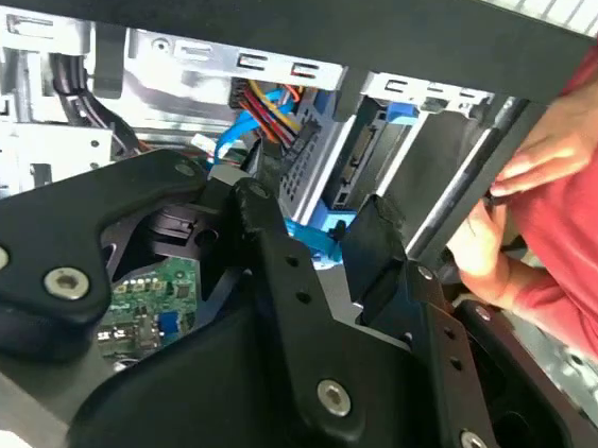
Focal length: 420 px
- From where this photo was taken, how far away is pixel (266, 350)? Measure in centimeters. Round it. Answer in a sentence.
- Relative to the camera, pixel (266, 350) sits at a depth of 8 cm.
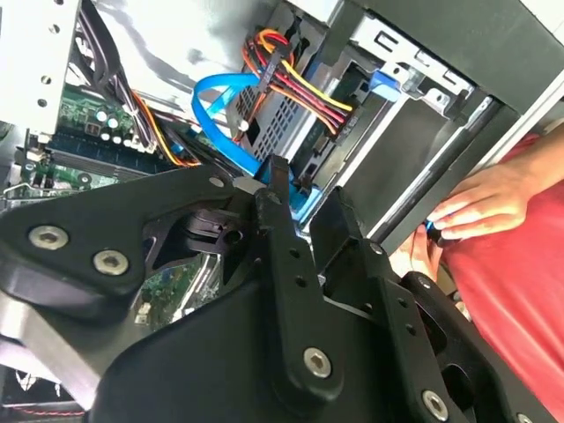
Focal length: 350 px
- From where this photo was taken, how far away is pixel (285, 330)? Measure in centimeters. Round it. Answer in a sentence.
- Relative to the camera, pixel (285, 330) sits at a depth of 7 cm.
